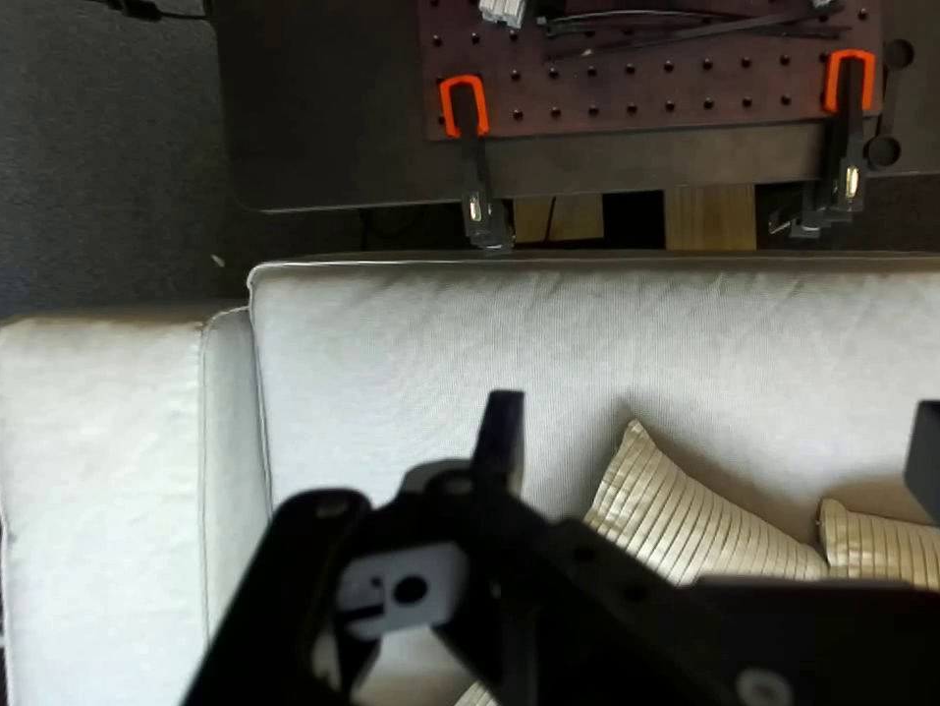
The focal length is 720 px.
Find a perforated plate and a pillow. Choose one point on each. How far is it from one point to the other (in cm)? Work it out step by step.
Perforated plate: pixel (736, 80), depth ≈ 77.6 cm
Pillow: pixel (880, 549), depth ≈ 78.8 cm
Gap in the image plane ≈ 53.3 cm
Depth gap = 78.8 - 77.6 = 1.2 cm
Straight-line distance = √(gap in the image plane² + depth gap²) = √(53.3² + 1.2²) = 53.3 cm
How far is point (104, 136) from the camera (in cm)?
166.6
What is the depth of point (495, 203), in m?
0.801
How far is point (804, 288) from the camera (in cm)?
85.0
